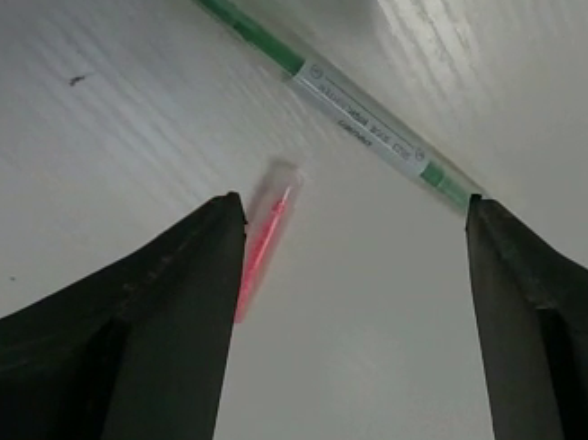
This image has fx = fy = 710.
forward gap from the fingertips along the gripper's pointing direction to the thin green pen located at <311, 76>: 4 centimetres.
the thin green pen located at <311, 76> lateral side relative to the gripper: Left.
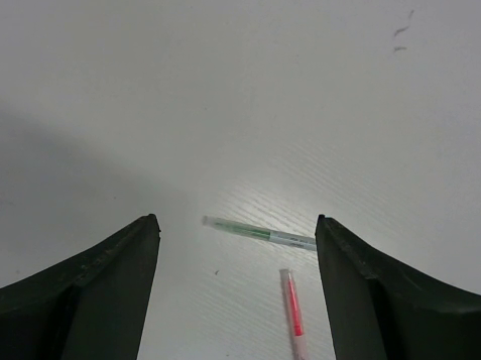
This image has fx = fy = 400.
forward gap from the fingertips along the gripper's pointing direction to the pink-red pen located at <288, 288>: 6 centimetres.
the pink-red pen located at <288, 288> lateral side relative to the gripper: Right.
